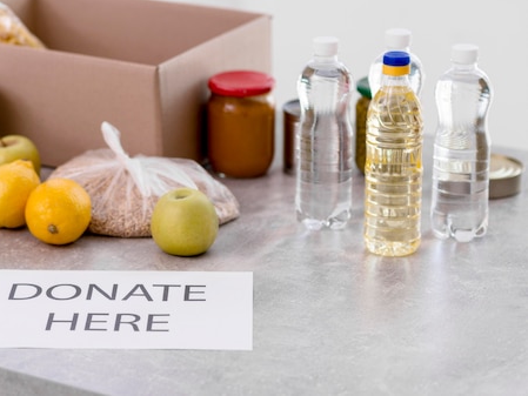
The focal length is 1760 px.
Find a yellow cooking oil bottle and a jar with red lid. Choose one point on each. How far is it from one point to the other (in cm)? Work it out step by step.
Yellow cooking oil bottle: pixel (393, 163), depth ~ 197.7 cm
Jar with red lid: pixel (241, 123), depth ~ 217.4 cm
Offset across the image ~ 16.8 cm
Depth offset = 217.4 - 197.7 = 19.7 cm
Total distance = sqrt(offset across the image**2 + depth offset**2) = sqrt(16.8**2 + 19.7**2) = 25.9 cm
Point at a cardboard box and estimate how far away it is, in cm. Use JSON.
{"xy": [97, 72], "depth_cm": 216.7}
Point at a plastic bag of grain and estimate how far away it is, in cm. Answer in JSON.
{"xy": [138, 186], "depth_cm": 206.7}
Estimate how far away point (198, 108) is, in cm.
220.6
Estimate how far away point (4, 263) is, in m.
1.986
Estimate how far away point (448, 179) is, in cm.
202.7
